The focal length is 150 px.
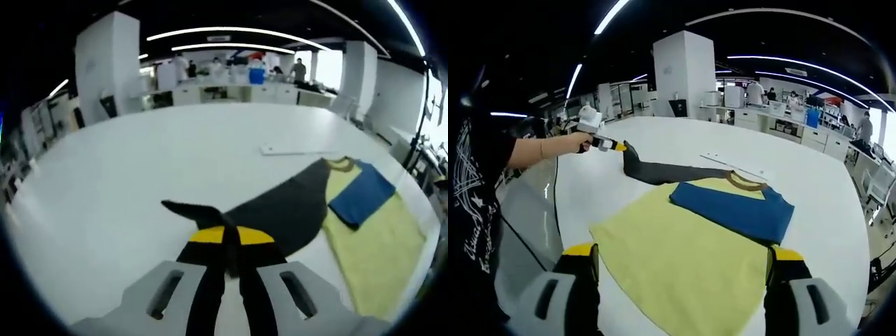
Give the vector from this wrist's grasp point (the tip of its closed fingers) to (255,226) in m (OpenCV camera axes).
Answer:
(0.044, 0.048, 0.094)

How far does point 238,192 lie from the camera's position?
0.282m

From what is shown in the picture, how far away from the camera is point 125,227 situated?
0.201 m

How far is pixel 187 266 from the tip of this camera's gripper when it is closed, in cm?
7.1

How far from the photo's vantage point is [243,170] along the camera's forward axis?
1.108ft

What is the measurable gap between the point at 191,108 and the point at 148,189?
0.623 m

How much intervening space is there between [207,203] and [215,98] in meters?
4.738

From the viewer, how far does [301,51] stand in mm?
4522

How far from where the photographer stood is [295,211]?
23.4 centimetres

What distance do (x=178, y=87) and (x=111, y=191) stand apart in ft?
6.673

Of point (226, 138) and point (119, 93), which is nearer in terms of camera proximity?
point (226, 138)

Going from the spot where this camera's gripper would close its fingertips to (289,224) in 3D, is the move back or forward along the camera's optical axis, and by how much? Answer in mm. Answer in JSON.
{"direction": "forward", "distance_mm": 90}

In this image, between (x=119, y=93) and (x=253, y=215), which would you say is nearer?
(x=253, y=215)

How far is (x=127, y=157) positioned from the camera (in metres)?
0.388

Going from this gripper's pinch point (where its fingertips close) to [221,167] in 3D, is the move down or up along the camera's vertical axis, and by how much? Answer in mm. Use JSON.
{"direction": "up", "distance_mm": 44}

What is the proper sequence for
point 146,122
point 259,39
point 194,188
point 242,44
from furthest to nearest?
point 242,44, point 259,39, point 146,122, point 194,188

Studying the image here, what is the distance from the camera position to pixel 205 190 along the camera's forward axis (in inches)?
11.25

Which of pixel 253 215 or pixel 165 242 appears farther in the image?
pixel 253 215

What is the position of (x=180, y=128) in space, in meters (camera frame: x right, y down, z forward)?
(-0.190, -0.135, 0.543)

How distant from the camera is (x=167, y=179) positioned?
1.015ft

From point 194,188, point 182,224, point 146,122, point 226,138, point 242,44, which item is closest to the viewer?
point 182,224

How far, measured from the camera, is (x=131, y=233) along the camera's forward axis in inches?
7.57

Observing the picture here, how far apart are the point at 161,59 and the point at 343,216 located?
23.258ft

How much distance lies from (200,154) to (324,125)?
2.072 feet

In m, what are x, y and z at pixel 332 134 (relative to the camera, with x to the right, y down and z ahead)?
(0.454, -0.129, 0.531)

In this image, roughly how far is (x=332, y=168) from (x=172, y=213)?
0.396m

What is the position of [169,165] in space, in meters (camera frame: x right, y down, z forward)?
(-0.153, 0.002, 0.354)
